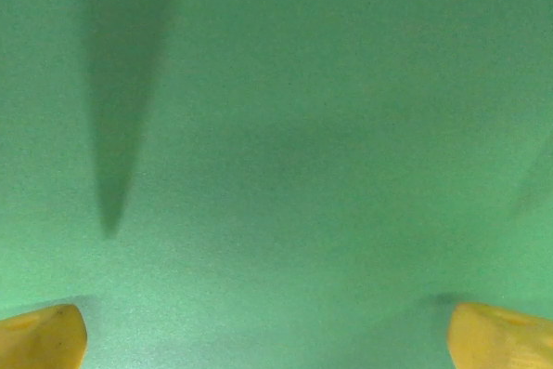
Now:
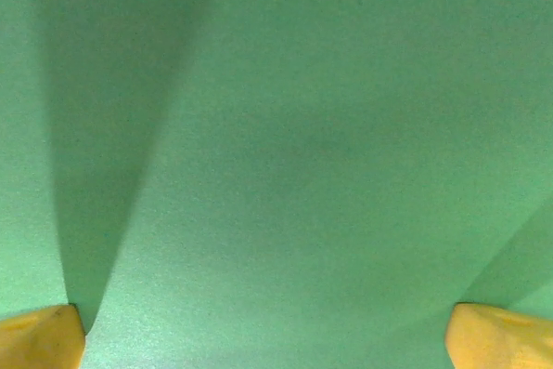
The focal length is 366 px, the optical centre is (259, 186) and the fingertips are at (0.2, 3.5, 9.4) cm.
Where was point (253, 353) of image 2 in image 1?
[255, 338]
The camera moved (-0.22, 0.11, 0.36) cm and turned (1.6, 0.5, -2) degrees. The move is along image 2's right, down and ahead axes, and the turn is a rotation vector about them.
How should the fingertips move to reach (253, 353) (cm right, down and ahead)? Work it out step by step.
Same point in image 1: (255, 338)
Lens distortion: small
Corrected for the turn = (255, 338) rotated by (-1.6, -0.5, 2) degrees = (246, 350)
Shift in x = 246 - 253 = -7 px, too small to triangulate
Depth by eye ≈ 9.9 cm
Right of the camera = (x - centre x) * depth / focal length = (253 - 259) * 9.9 / 366 = -0.2 cm
Down from the camera = (y - centre y) * depth / focal length = (353 - 186) * 9.9 / 366 = 4.5 cm
From the fingertips = (right, down, depth) - fingertips = (-0.2, 4.5, 9.9) - (0.2, 3.5, 9.4) = (-0.4, 1.0, 0.5) cm
Would the fingertips close on that exact spot? maybe
